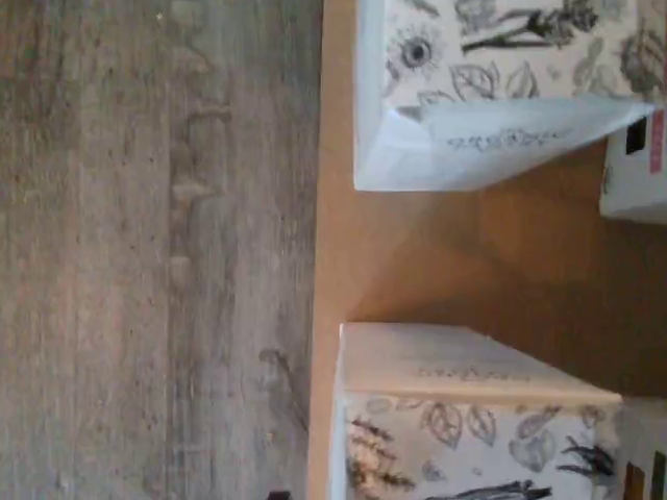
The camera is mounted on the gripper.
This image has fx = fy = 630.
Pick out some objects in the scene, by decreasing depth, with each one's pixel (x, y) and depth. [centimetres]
- white box: [635, 179], 28.2 cm
- white floral print box: [450, 94], 13.9 cm
- white floral print box: [422, 411], 13.8 cm

